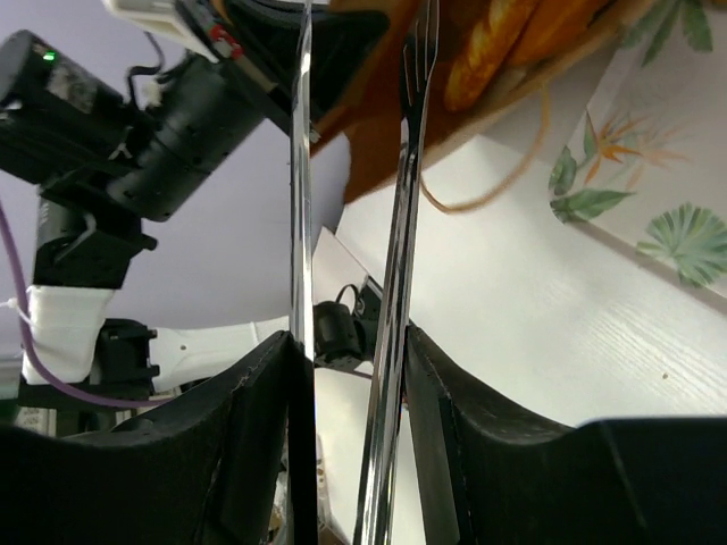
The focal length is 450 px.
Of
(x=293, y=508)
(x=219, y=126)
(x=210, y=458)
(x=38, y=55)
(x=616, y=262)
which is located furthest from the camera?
(x=616, y=262)

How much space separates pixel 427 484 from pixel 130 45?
27.15 inches

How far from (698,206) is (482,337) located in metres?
0.260

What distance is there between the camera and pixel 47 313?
38.0 cm

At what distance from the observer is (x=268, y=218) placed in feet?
2.674

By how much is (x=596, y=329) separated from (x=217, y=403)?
0.420 meters

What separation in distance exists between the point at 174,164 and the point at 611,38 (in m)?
0.405

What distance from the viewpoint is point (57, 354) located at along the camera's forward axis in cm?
42.5

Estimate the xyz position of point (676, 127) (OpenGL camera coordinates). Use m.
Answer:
(0.258, 0.123, -0.368)

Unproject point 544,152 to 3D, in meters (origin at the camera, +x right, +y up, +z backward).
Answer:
(0.190, 0.131, -0.474)

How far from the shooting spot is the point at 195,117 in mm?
273

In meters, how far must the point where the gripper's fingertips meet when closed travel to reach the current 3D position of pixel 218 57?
0.187

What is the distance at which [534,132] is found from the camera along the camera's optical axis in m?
0.487

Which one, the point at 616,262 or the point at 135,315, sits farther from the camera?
the point at 135,315

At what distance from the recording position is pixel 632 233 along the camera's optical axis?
1.299 ft

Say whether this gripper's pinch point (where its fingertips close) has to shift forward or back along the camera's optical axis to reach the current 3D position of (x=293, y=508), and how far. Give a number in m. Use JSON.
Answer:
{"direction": "back", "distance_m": 0.039}

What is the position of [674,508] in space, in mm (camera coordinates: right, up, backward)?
(21, -15, -30)

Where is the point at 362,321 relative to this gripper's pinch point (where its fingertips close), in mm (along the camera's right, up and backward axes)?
(1, -47, -505)

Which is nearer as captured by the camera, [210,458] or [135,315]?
[210,458]

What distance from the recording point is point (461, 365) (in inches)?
22.36

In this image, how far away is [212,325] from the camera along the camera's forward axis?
0.885 meters

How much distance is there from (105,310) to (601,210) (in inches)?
18.43

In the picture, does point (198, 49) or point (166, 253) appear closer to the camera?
point (198, 49)

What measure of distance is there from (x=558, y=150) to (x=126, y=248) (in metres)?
0.412

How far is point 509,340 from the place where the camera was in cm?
50.7

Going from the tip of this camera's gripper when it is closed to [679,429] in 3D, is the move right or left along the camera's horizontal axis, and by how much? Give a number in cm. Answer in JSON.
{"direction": "right", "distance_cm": 2.9}

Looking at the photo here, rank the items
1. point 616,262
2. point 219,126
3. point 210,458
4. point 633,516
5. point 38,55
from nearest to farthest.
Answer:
point 633,516
point 210,458
point 38,55
point 219,126
point 616,262
